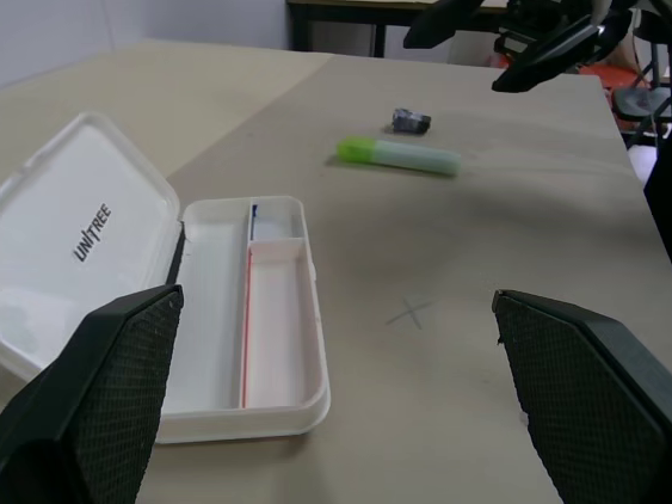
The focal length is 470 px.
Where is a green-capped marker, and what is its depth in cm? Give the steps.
Location: (398, 153)
Edges: (337, 147), (460, 164)
Apparent span = √((460 - 337)² + (164 - 147)²) = 124 px
Actual span ≈ 10.3 cm
Distance from the camera = focal length × actual span / apparent span = 470 × 10.3 / 124 = 39.0 cm
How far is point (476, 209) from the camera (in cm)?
33.1
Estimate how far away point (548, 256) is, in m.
0.285
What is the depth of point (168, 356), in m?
0.094
